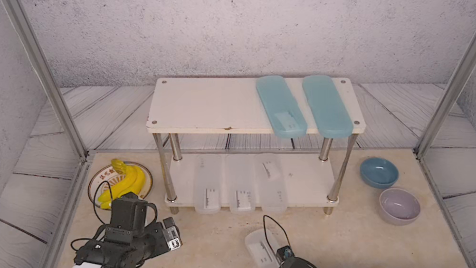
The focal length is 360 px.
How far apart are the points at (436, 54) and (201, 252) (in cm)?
85.8
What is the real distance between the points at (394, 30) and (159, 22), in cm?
62.1
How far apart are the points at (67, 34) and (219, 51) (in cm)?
40.7
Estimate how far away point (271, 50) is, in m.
1.000
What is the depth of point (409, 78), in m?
1.067
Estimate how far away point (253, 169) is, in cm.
109.8
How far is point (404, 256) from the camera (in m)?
0.995
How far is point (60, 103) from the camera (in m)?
1.095
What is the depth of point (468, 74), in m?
1.019
